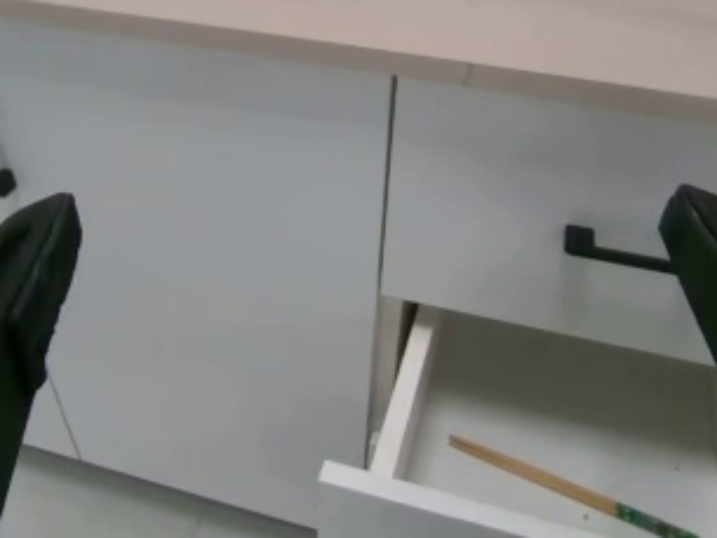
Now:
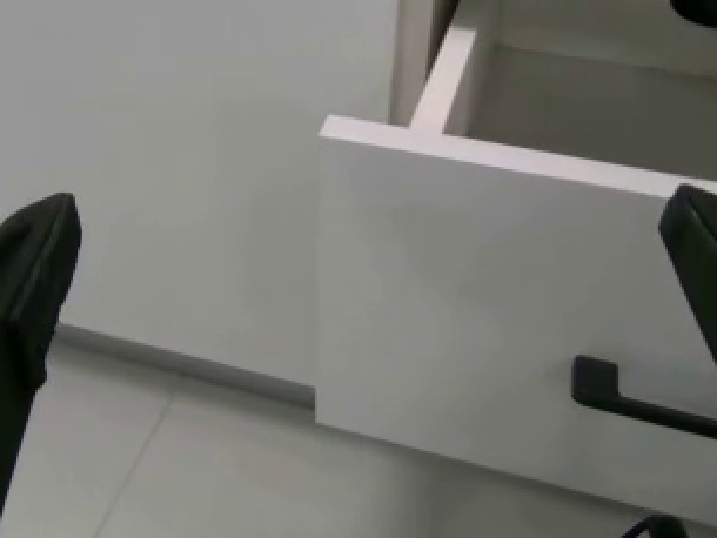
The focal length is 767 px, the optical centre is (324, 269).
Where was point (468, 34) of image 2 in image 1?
[425, 336]
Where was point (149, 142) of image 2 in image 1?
[187, 367]
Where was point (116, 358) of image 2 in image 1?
[150, 484]
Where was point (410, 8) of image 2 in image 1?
[383, 312]
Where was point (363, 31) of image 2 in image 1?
[349, 324]
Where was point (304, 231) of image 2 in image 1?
[305, 431]
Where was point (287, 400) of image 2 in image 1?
[291, 523]
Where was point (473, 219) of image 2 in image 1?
[418, 534]
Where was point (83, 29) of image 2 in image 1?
[140, 298]
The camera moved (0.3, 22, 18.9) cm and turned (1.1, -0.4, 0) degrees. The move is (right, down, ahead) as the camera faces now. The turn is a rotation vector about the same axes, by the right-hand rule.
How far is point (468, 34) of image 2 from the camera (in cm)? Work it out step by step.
In image 1: (425, 336)
Lens distortion: small
Corrected for the turn = (425, 336) rotated by (-1.1, 0.4, 0) degrees = (431, 351)
Shift in y = 351 - 34 = 317 px
Pixels from centre = 351 - 269 = 82 px
Depth = (focal length · move down - pixels from centre · move ahead) / shift = (767 · 22 - 82 · 18.9) / 317 = (16874 - 1549.8) / 317 = 15324.2 / 317 = 48.3 cm
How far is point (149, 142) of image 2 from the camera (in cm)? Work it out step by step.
In image 1: (187, 367)
Lens distortion: small
Corrected for the turn = (187, 367) rotated by (-1.1, 0.4, 0) degrees = (192, 382)
Shift in y = 382 - 142 = 240 px
Pixels from centre = 382 - 269 = 113 px
Depth = (focal length · move down - pixels from centre · move ahead) / shift = (767 · 22 - 113 · 18.9) / 240 = (16874 - 2135.7) / 240 = 14738.3 / 240 = 61.4 cm
